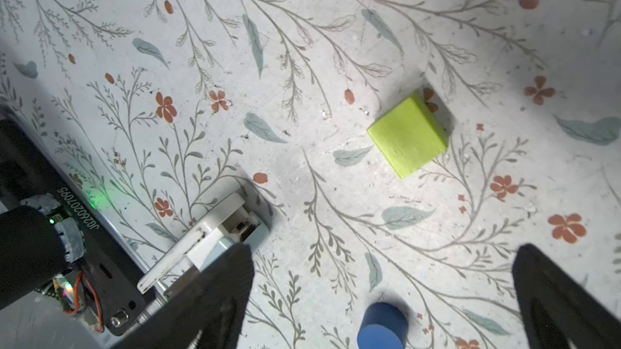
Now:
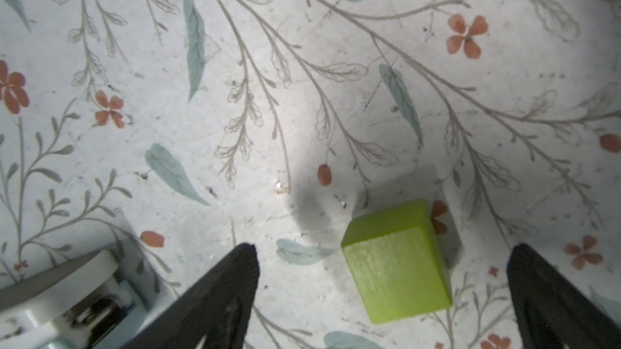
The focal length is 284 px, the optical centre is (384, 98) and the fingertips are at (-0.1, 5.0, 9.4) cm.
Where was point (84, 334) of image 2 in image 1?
[237, 236]
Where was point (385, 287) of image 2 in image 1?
[401, 149]
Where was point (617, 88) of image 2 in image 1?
out of view
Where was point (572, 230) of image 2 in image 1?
[525, 76]
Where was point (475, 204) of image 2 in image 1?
[451, 81]
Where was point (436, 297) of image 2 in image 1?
[435, 145]
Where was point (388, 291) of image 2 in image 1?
[403, 151]
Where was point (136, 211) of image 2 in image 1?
[247, 162]
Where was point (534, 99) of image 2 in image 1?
out of view
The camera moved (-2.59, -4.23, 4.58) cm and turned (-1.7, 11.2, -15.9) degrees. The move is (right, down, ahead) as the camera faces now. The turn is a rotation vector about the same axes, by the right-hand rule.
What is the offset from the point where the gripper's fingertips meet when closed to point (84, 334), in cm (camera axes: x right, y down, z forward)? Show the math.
In image 1: (237, 236)
Lens distortion: small
With the camera's turn undone = (237, 236) rotated by (1.7, -11.2, 15.9) degrees = (123, 186)
Shift in y = 186 - 334 = -148 px
Pixels from centre = 186 - 98 = 88 px
Depth = (focal length * move down - pixels from centre * move ahead) / shift = (284 * (-4.23) - 88 * 4.58) / (-148) = (-1201.32 - 403.04) / (-148) = -1604.36 / (-148) = 10.8 cm
Right of the camera ~ -11.4 cm
Down from the camera ~ 8.5 cm
Offset = (right, down, depth) - fingertips = (-11.4, 8.5, 10.8) - (-0.1, 5.0, 9.4) = (-11.3, 3.5, 1.4) cm
Would closing now pinch that exact spot? no
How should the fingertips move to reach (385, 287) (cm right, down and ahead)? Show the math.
In image 1: (401, 149)
Lens distortion: small
With the camera's turn undone = (401, 149) rotated by (1.7, -11.2, 15.9) degrees = (332, 136)
Shift in y = 136 - 287 = -151 px
Pixels from centre = 136 - 98 = 38 px
Depth = (focal length * move down - pixels from centre * move ahead) / shift = (284 * (-4.23) - 38 * 4.58) / (-151) = (-1201.32 - 174.04) / (-151) = -1375.36 / (-151) = 9.1 cm
Right of the camera ~ 0.1 cm
Down from the camera ~ 5.7 cm
Offset = (right, down, depth) - fingertips = (0.1, 5.7, 9.1) - (-0.1, 5.0, 9.4) = (0.2, 0.7, -0.3) cm
Would closing now pinch that exact spot? yes
